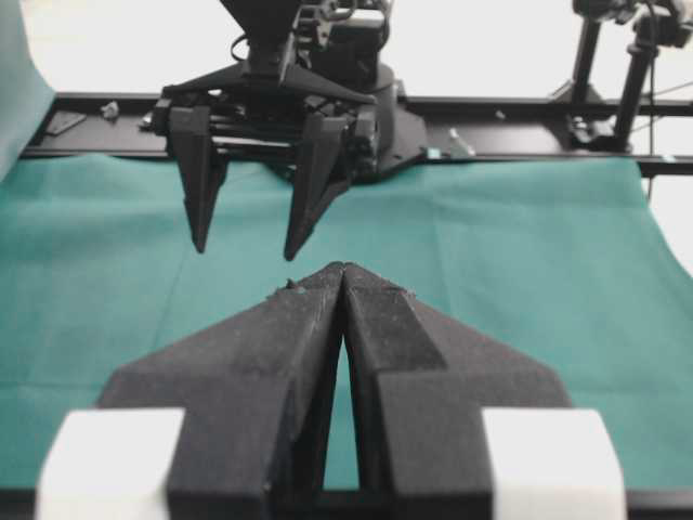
Prompt: For this image, determine the depth of the point at (x=38, y=196). No need to be exact.
Response: The point at (x=38, y=196) sits about 0.67 metres away.

Prompt: please estimate depth for the point at (x=637, y=335)
No need to be exact.
Response: It's 0.53 metres away.

Prompt: I'm checking: the point at (x=102, y=425) further than 0.04 metres from the camera?
Response: yes

Prompt: Range to the point at (x=177, y=75)? No need to be exact.
Response: It's roughly 0.87 metres from the lens.

Prompt: Camera-to-point at (x=577, y=324) range? No need to be exact.
Response: Around 0.54 metres.

Prompt: How far does the point at (x=623, y=311) lie from the point of view of this shot? No need to be exact.
Response: It's 0.55 metres away.

Prompt: does the camera sit more than 0.3 metres from the point at (x=100, y=226)
Response: yes

